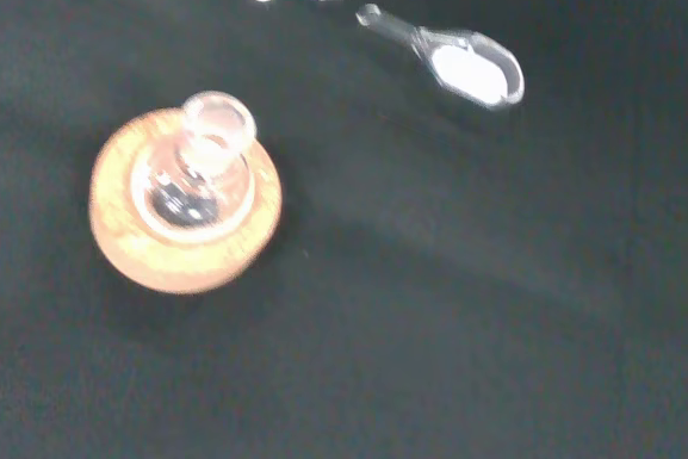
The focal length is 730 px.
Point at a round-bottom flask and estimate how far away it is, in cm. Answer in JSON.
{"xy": [191, 178], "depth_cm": 29.1}
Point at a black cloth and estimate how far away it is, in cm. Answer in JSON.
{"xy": [522, 283], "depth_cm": 39.9}
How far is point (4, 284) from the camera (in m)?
0.302
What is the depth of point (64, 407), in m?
0.293
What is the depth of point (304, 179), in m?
0.373
